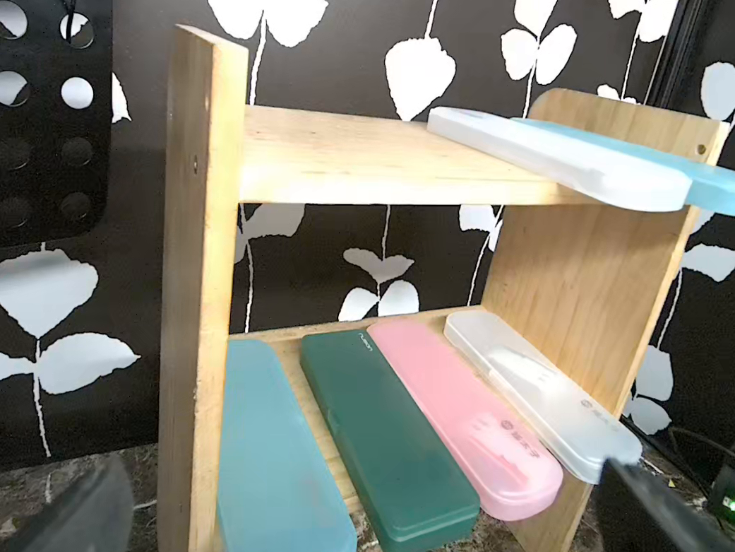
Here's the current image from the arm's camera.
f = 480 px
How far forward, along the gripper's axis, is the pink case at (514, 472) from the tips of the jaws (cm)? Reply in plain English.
16.9 cm ahead.
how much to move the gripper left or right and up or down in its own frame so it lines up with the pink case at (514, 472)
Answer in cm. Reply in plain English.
It's 10.7 cm right and 22.5 cm down.
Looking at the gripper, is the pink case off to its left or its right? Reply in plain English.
Right, no doubt.
